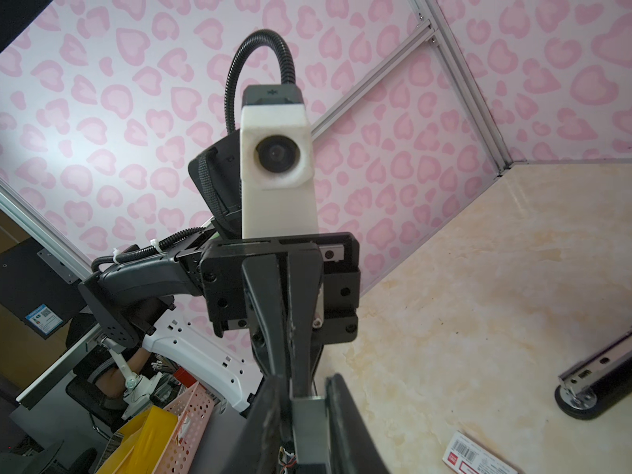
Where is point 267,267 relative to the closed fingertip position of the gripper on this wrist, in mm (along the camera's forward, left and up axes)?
(49, 21, 35)

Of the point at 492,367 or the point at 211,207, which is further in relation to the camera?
the point at 492,367

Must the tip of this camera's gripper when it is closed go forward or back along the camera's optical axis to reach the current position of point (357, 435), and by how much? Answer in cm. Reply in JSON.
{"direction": "back", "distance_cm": 2.8}

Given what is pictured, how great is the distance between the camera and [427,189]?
2.564 feet

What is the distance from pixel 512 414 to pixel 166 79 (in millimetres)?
860

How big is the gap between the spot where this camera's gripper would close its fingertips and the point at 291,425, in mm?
14

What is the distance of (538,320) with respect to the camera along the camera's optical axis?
39.8cm

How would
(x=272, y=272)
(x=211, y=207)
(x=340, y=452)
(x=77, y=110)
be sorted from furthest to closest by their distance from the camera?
(x=77, y=110) → (x=211, y=207) → (x=272, y=272) → (x=340, y=452)

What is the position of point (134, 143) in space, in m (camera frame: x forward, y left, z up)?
(0.633, 0.448, 0.217)

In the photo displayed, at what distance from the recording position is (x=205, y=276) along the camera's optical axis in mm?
160

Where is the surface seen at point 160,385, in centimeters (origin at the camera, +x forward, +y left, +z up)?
(112.9, 68.6, -61.1)

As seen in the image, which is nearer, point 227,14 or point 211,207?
point 211,207

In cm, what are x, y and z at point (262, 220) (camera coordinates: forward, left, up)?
(17.0, 3.5, 1.0)

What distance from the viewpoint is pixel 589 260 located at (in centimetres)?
41.5

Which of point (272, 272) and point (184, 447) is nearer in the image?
point (272, 272)

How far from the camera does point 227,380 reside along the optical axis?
425mm

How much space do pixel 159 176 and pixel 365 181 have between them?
544 millimetres

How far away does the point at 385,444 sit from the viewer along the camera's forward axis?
15.85 inches

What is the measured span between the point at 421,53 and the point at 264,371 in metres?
0.803

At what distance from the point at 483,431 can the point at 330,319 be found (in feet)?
1.026

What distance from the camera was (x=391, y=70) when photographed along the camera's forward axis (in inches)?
26.13

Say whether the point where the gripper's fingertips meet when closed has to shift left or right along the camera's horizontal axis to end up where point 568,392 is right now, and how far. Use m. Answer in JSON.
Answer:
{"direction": "right", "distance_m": 0.287}

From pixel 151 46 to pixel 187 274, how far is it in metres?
0.595

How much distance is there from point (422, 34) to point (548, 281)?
0.577 m

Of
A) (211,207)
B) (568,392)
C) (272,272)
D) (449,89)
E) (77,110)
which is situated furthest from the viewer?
(449,89)

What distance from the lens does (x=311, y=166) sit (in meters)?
0.137

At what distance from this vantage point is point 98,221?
0.659m
